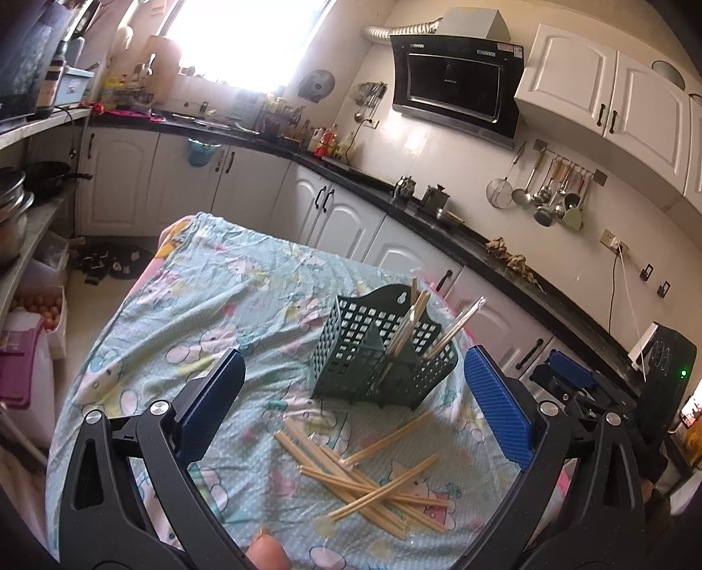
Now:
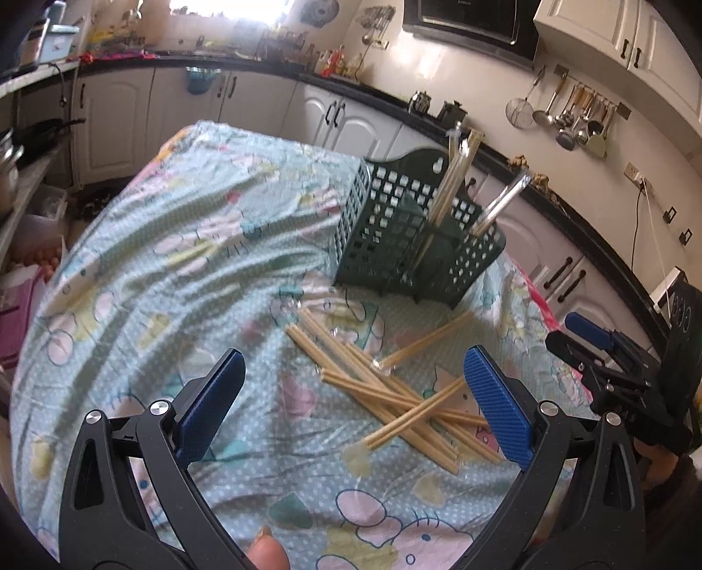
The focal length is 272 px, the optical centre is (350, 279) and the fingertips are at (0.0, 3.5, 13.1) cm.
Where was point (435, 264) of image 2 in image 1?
[395, 381]
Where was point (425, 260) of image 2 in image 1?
[387, 378]
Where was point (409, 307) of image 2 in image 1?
[374, 413]
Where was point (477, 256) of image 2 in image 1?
[433, 372]
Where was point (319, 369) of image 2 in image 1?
[298, 465]
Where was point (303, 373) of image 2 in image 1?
[287, 467]
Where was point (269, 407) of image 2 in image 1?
[263, 490]
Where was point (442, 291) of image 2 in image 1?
[403, 398]
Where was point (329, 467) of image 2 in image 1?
[305, 531]
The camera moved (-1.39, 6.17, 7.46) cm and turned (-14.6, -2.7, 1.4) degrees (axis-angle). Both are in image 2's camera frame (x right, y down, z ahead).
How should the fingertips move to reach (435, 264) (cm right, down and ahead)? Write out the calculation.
Match in image 1: (395, 381)
Lens distortion: too large to triangulate
Estimated depth ≈ 28.9 cm
Right of the camera ≈ 9.4 cm
Down from the camera ≈ -1.7 cm
From the fingertips = (right, down, depth) - fingertips = (9.4, -1.7, 28.9) - (0.0, 3.5, 13.1) = (9.4, -5.2, 15.8) cm
Would the fingertips close on that exact spot? no
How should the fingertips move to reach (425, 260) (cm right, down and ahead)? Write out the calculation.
Match in image 1: (387, 378)
Lens distortion: too large to triangulate
Estimated depth ≈ 28.4 cm
Right of the camera ≈ 8.1 cm
Down from the camera ≈ -2.1 cm
From the fingertips = (right, down, depth) - fingertips = (8.1, -2.1, 28.4) - (0.0, 3.5, 13.1) = (8.1, -5.6, 15.3) cm
Would the fingertips close on that exact spot? no
